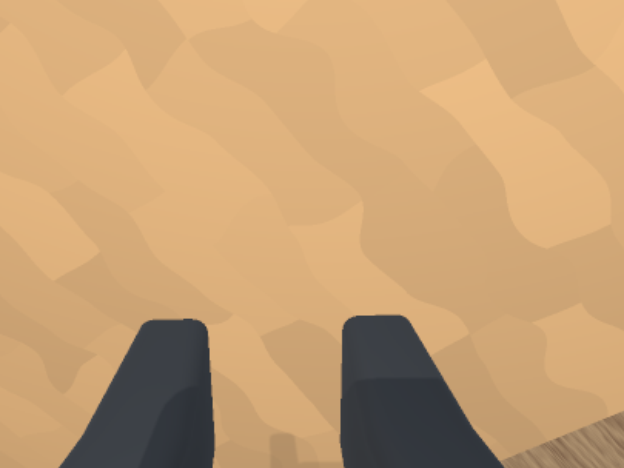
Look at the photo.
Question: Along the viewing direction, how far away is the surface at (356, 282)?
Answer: 263 mm.

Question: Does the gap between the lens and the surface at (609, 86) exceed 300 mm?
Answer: No.

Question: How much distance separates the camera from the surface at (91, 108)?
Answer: 230 mm.

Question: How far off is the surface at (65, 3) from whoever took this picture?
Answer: 211 mm.

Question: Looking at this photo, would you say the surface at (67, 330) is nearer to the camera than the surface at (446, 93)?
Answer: No.

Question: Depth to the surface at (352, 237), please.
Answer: 252 mm.

